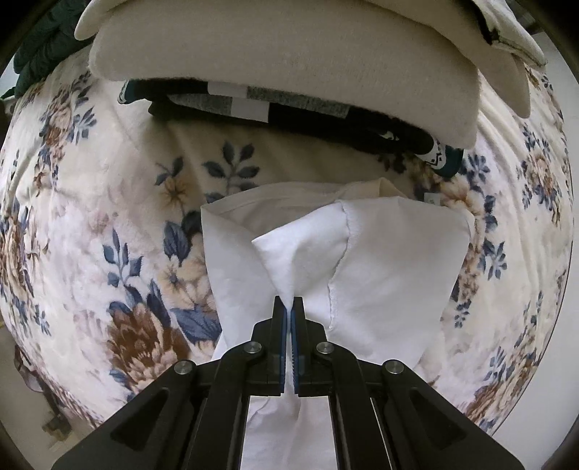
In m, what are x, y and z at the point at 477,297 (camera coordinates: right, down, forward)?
(0.258, 0.071, 0.218)

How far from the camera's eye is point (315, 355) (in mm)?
75

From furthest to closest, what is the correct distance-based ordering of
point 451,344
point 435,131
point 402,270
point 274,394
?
point 451,344
point 402,270
point 435,131
point 274,394

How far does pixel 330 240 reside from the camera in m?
0.145

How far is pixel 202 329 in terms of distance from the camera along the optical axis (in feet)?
0.678

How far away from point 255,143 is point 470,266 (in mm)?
293

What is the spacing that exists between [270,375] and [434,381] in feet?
1.020

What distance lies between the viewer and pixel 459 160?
151 mm

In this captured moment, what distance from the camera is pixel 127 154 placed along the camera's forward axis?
0.628 feet

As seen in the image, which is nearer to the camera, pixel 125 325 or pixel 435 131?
pixel 435 131

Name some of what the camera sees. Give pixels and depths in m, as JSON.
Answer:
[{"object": "blanket", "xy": [109, 217], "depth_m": 0.195}]

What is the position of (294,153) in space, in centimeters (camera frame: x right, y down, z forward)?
(0.5, -8.9, 20.4)

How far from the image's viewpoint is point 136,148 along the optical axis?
192 millimetres

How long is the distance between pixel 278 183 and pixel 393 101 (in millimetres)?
130

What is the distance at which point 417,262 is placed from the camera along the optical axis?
161 millimetres

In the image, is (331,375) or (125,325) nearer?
(331,375)

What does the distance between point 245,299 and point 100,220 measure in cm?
20.2

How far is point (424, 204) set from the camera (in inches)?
6.39
